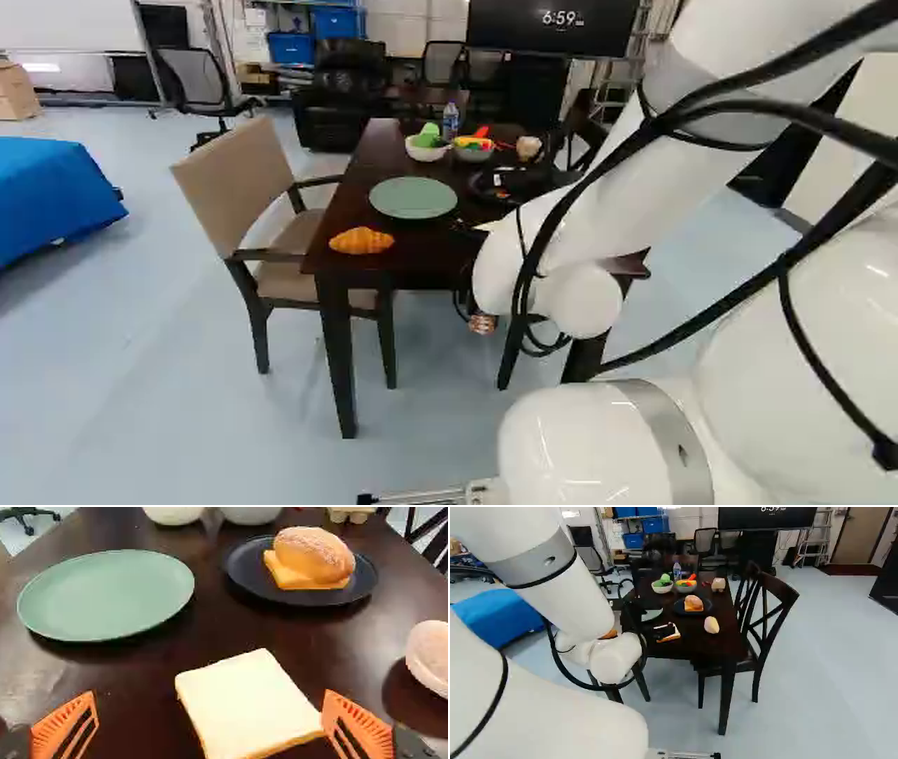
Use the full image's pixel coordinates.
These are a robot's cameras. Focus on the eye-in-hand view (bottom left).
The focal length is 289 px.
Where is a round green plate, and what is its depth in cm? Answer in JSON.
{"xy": [105, 595], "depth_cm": 44.4}
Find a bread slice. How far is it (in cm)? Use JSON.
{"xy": [249, 707], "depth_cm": 26.9}
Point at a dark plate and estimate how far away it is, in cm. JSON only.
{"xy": [364, 582], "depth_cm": 45.5}
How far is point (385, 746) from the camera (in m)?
0.13
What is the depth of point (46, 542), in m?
0.61
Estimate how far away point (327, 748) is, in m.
0.26
